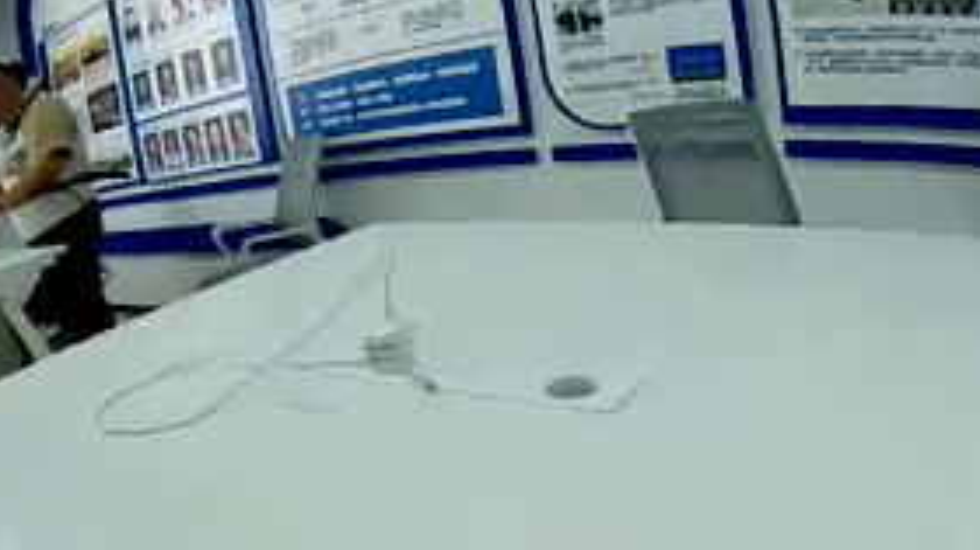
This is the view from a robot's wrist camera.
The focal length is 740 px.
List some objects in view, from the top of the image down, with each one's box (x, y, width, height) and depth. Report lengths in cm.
gray chair: [630, 98, 172, 126], 146.9 cm
gray chair: [214, 137, 129, 122], 289.6 cm

